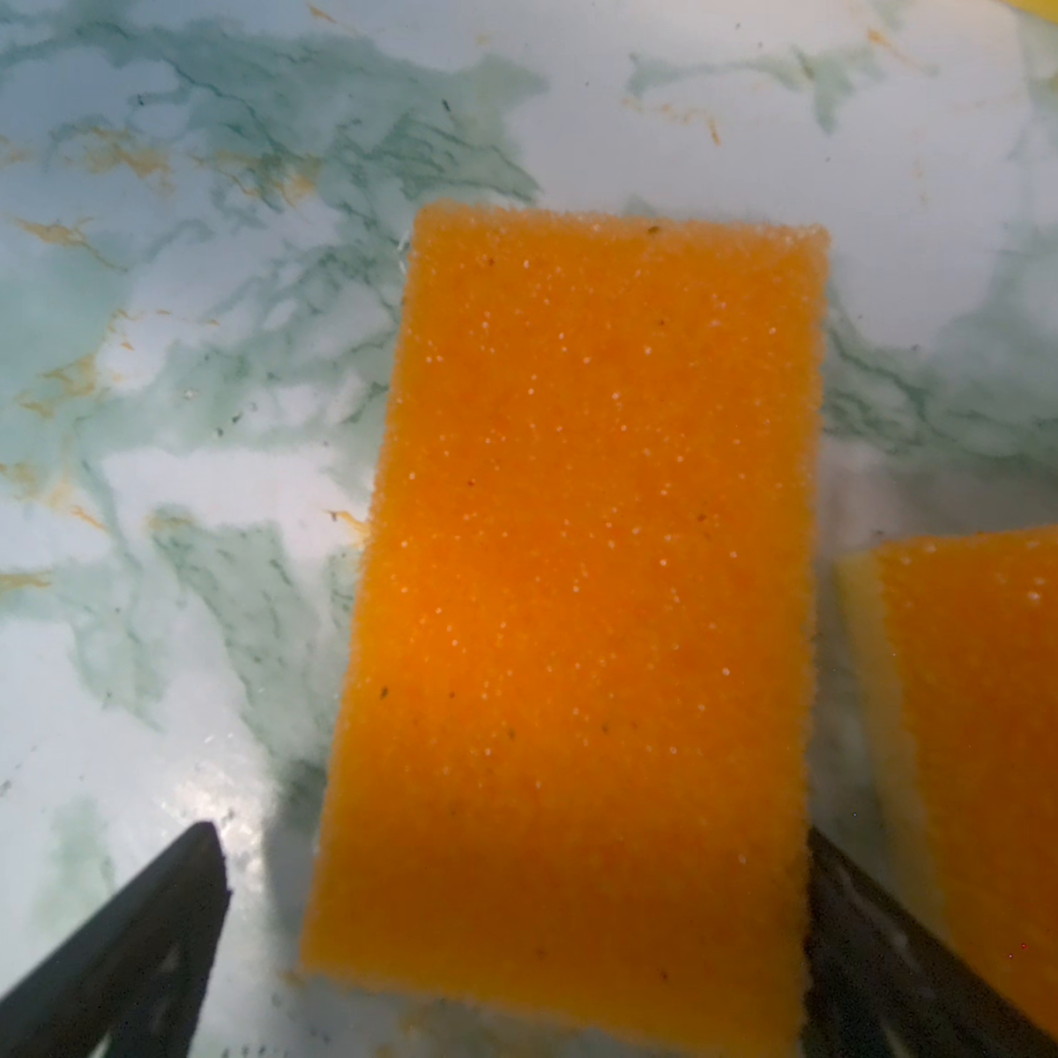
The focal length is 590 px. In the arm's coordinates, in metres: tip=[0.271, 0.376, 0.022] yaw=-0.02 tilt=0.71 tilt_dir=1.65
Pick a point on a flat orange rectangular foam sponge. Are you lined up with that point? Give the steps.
Flat orange rectangular foam sponge: pixel (589, 568)
Spot straight below the gripper: (476, 856)
Offset right in the image: about 0.019 m
Offset up in the image: about 0.042 m
Image right, in the arm's axes = (cos(yaw), sin(yaw)) = (cos(-0.02), sin(-0.02)) = (1.000, -0.020)
Image up, in the arm's axes = (-sin(yaw), cos(yaw)) = (0.020, 1.000)
Move = offset right * image right + offset up * image up = 0.019 * (1.000, -0.020) + 0.042 * (0.020, 1.000) = (0.020, 0.042) m
New position = tip + move = (0.271, 0.376) + (0.020, 0.042) = (0.291, 0.418) m
Length of the move = sqrt(0.020^2 + 0.042^2) = 0.047 m
Lined up (within 0.02 m)? 0.047 >= 0.02, so no
